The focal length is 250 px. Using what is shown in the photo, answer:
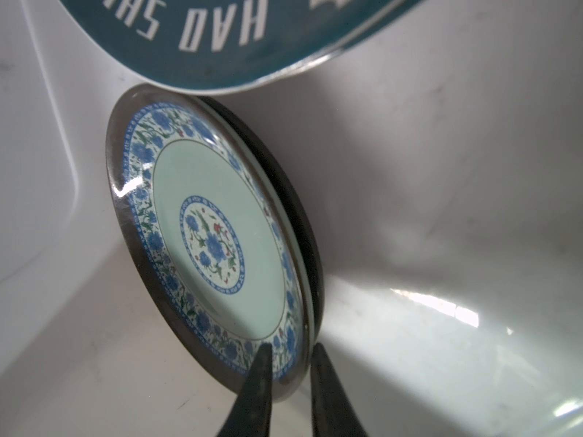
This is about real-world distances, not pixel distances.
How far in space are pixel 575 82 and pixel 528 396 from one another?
0.092 meters

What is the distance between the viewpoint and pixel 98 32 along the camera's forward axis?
80 millimetres

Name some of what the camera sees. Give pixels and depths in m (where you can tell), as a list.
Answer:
- black plate [307, 242]
- floral plate [207, 242]: 0.137 m

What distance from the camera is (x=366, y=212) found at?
0.089 meters

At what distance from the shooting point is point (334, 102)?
78 mm

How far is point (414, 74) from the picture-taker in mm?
65

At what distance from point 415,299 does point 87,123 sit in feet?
0.598

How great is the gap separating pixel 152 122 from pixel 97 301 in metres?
0.141

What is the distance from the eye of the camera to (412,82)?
66 millimetres

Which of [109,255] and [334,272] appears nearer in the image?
[334,272]

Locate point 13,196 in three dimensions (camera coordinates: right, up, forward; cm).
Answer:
(-14.2, 1.1, 12.4)

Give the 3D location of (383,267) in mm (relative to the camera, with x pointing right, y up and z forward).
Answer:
(36, -18, 95)

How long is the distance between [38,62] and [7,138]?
3.7cm

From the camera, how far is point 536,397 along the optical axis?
8.3 centimetres

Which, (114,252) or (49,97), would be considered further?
(114,252)

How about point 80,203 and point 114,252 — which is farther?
point 114,252

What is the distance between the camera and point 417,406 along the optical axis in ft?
0.370

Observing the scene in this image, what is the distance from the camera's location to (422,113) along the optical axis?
6.8cm
